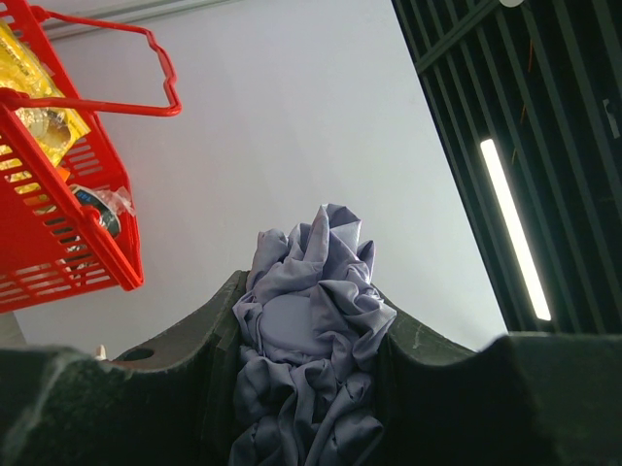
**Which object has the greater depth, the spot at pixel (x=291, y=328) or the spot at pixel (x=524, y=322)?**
spot at pixel (x=524, y=322)

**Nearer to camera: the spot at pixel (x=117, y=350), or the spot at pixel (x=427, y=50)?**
spot at pixel (x=117, y=350)

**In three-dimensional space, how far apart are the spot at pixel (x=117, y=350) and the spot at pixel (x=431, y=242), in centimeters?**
67.5

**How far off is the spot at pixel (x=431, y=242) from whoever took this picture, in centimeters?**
84.8

